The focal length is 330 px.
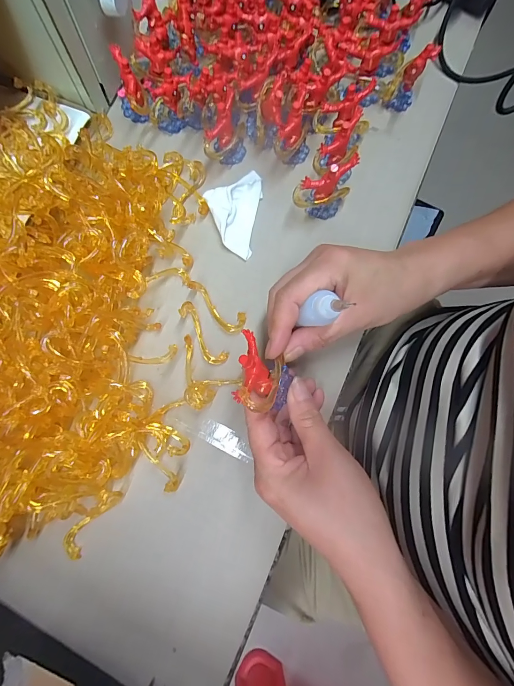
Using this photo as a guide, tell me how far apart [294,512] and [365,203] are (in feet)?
0.91

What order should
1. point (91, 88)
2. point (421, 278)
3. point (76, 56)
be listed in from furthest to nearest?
1. point (91, 88)
2. point (76, 56)
3. point (421, 278)

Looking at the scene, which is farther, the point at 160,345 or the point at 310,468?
the point at 160,345

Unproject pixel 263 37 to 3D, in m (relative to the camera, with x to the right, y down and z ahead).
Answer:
(0.005, -0.287, 0.297)

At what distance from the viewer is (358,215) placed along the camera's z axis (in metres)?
0.32

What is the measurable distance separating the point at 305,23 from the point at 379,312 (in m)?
0.30

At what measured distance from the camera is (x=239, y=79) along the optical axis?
11.69 inches

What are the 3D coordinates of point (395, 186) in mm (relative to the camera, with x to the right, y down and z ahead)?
(132, -153, 320)

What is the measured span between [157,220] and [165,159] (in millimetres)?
80

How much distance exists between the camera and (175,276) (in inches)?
11.30

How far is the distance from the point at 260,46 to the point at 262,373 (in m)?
0.31

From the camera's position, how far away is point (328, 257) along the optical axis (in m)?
0.22

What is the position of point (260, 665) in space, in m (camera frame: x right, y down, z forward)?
(0.005, 0.799, 0.837)

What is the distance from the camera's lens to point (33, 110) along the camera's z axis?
28.9 cm

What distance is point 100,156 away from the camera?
11.80 inches

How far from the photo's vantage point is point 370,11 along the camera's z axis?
32.2 cm

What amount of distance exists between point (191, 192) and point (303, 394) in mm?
214

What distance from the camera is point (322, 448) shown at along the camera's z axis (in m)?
0.21

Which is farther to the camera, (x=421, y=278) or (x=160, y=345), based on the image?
(x=160, y=345)

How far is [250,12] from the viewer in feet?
1.02

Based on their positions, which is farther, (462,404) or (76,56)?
(76,56)

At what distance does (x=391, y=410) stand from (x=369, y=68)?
32.5 cm

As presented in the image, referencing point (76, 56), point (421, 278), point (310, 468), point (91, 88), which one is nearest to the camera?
point (310, 468)
